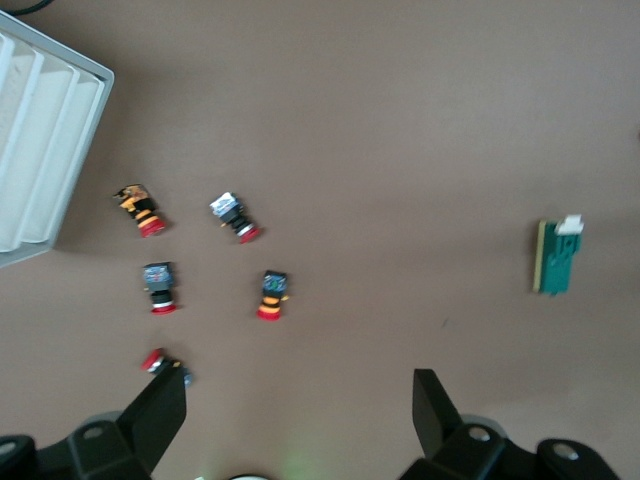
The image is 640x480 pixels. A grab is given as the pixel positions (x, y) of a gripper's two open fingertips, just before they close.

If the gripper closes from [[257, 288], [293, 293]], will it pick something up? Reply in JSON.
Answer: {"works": true}

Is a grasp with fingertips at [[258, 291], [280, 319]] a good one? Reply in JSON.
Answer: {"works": false, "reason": "slips"}

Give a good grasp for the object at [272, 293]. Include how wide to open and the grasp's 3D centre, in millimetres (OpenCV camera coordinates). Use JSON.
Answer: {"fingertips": [[252, 305], [291, 280]], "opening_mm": 75, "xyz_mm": [-83, 79, 630]}

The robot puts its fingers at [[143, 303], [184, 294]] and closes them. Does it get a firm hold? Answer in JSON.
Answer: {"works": true}

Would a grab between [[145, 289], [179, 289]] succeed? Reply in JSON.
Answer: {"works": true}

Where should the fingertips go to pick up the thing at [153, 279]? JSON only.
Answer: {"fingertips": [[142, 289], [184, 286]]}

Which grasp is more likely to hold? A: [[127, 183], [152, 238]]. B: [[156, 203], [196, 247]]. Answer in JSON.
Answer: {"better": "A", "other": "slips"}

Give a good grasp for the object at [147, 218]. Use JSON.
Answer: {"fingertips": [[125, 185], [167, 229]]}

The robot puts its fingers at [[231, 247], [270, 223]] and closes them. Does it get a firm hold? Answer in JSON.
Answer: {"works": true}

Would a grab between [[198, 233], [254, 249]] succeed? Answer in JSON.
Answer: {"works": false, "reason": "slips"}

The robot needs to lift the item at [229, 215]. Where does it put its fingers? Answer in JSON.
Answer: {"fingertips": [[222, 227], [250, 206]]}

